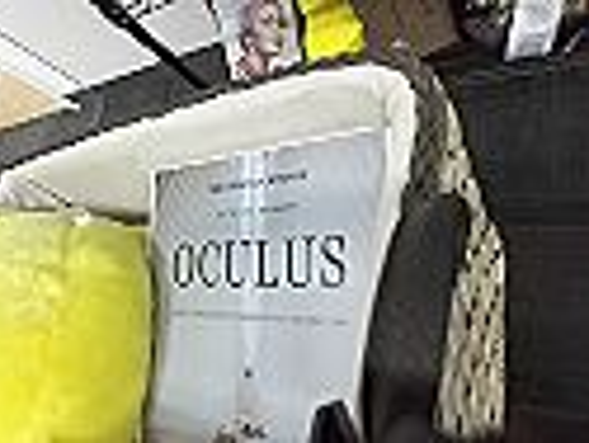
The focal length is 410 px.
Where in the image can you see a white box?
(266,266)

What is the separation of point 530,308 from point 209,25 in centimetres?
118.9

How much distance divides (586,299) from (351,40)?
61.9cm

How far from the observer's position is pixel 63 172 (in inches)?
13.12

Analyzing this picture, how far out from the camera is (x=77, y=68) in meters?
1.591

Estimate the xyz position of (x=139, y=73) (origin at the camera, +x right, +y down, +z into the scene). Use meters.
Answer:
(-0.611, -0.583, 1.604)

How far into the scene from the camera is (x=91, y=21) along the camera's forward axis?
136.7 cm

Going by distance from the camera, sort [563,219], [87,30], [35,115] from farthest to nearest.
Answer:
[35,115] → [87,30] → [563,219]

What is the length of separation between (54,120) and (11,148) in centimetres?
36.0

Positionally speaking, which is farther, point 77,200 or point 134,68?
point 134,68

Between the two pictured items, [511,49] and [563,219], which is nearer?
[511,49]

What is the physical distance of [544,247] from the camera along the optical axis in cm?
78.8

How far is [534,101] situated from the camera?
88.5cm

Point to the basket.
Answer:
[209,124]

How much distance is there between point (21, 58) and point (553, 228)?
1.823 meters

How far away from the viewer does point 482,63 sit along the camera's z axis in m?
0.749

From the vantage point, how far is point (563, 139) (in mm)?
832

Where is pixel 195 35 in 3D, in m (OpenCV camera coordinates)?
(-0.329, -0.617, 1.360)

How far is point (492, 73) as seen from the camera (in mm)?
738
